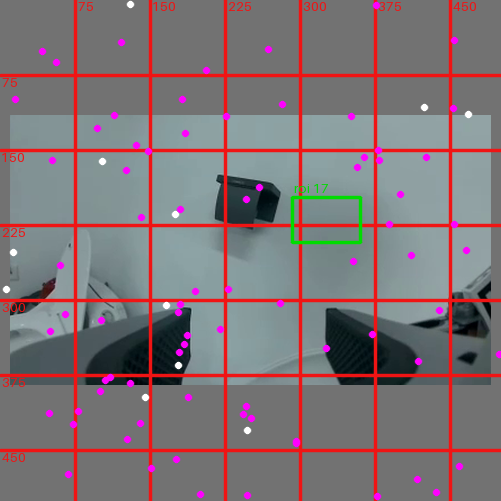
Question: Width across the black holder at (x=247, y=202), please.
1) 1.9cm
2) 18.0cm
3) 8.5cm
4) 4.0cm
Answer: 2

